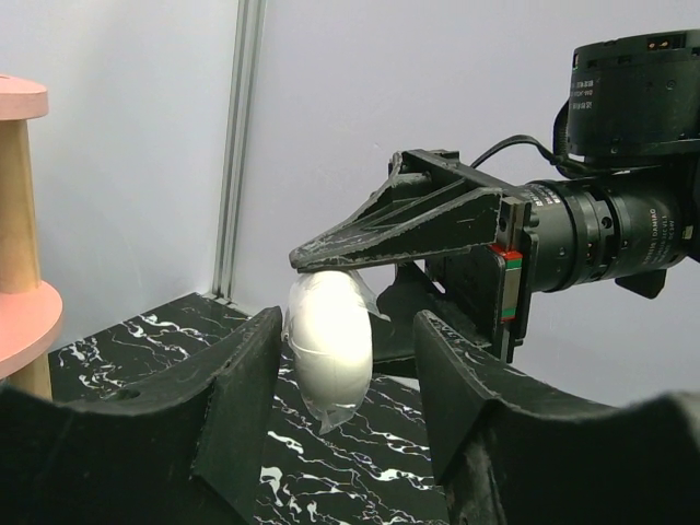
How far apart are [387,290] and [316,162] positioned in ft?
1.738

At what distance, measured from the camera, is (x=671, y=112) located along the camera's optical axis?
189 millimetres

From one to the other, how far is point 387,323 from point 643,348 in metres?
0.566

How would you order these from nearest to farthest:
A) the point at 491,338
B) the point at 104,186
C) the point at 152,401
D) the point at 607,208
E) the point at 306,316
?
1. the point at 152,401
2. the point at 306,316
3. the point at 491,338
4. the point at 607,208
5. the point at 104,186

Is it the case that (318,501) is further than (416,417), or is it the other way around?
(416,417)

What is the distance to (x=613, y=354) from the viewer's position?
607 millimetres

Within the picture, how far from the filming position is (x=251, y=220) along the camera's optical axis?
797mm

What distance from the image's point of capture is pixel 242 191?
2.588 ft

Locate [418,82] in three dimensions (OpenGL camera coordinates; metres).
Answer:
(0.097, 0.268, -0.618)

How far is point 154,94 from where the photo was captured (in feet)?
1.945

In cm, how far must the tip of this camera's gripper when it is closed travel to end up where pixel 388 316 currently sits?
5.2

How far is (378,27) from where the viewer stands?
2.035 ft

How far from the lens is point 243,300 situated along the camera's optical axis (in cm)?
85.6

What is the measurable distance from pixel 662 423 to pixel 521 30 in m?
0.639

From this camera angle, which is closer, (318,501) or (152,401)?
(152,401)

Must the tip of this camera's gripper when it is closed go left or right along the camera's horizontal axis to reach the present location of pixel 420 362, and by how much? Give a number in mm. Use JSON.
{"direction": "right", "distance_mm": 24}

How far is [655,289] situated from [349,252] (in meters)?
0.193

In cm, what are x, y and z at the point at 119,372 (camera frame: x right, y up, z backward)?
(-31.0, -14.1, -56.5)

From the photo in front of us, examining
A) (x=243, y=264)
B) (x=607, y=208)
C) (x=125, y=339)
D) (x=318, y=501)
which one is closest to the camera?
(x=607, y=208)

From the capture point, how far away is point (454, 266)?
0.207m

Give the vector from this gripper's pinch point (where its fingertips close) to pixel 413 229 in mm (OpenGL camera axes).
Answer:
(25, 33, -6)

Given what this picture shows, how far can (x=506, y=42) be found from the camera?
562 mm

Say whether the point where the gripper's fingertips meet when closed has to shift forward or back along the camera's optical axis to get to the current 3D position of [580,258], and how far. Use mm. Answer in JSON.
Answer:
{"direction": "forward", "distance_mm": 51}

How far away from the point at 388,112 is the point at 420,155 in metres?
0.453

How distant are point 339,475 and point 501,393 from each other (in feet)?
1.509

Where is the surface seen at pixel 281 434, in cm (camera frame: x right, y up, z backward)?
(-8.6, -20.6, -52.1)

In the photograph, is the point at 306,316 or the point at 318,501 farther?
the point at 318,501
